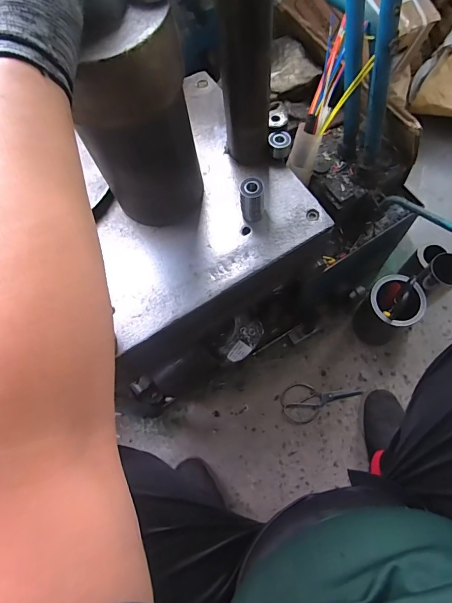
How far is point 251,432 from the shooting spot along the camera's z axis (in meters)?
0.858

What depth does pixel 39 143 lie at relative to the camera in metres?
0.242

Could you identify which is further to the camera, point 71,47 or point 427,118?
point 427,118

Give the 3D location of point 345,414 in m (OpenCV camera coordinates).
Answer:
(0.299, 0.280, 0.861)

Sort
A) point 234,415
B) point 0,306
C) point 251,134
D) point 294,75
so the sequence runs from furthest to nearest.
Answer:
1. point 234,415
2. point 294,75
3. point 251,134
4. point 0,306

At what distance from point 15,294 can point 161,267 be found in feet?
1.106

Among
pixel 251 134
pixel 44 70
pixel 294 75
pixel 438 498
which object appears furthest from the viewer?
pixel 294 75

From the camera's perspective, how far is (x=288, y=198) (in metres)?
0.559

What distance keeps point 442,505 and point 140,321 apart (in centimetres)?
45.1

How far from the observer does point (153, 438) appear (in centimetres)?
87.3

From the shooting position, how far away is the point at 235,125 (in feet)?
1.749

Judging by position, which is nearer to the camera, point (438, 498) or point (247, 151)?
point (438, 498)

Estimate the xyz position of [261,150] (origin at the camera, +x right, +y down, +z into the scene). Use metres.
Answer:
(0.058, -0.231, 0.567)

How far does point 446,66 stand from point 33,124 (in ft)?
4.201

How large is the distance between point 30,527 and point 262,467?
29.58 inches

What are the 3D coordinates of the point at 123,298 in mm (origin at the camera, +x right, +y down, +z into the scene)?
(-140, -2, 518)

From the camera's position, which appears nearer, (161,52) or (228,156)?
(161,52)

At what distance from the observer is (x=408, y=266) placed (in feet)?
2.938

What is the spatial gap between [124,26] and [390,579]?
0.521 metres

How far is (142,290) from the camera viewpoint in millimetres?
521

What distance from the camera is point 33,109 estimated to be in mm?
246

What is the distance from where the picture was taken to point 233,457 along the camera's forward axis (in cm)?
84.5

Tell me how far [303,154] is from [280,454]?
0.654 m
